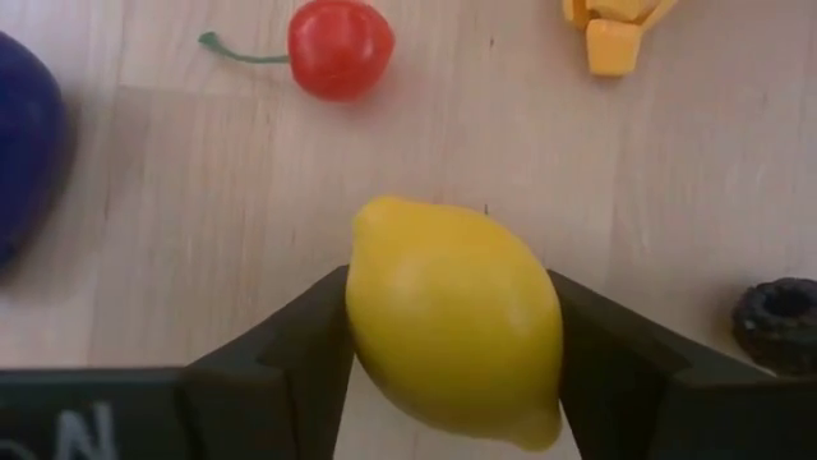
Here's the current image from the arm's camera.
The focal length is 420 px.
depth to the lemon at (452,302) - 74 millimetres.
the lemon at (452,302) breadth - 41 millimetres.
